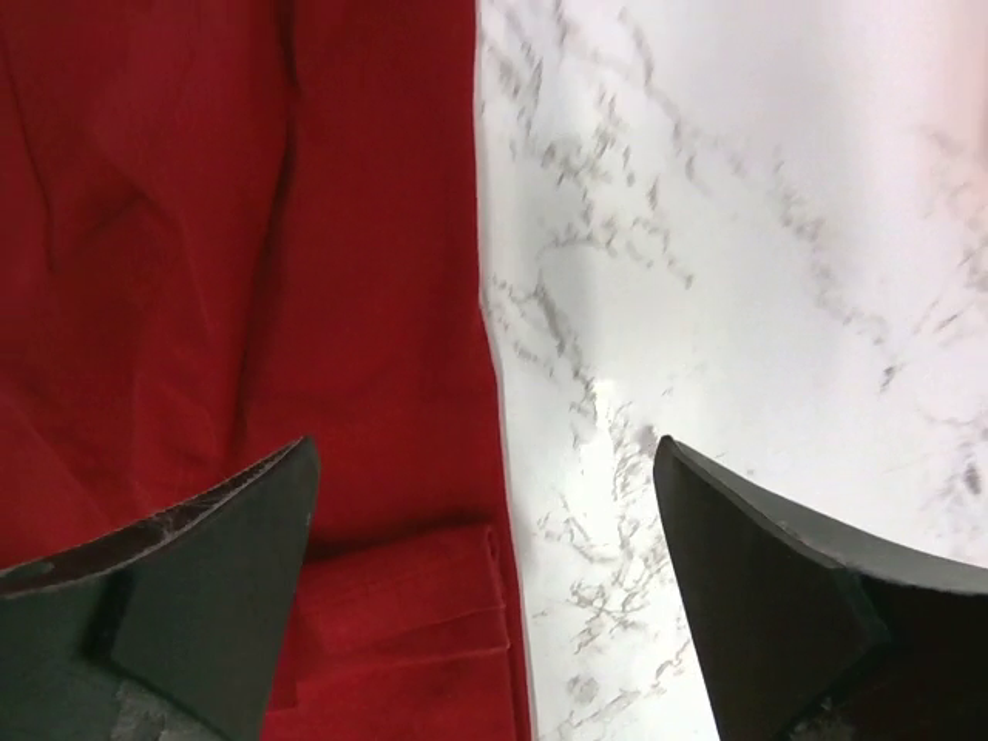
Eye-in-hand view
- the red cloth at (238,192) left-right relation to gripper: Left
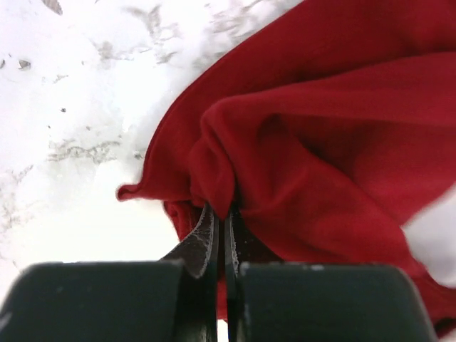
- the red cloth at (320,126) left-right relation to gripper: Right
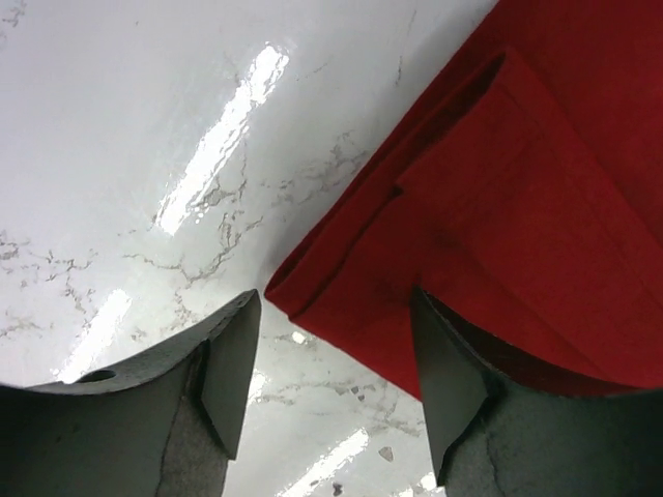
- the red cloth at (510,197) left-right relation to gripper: Right
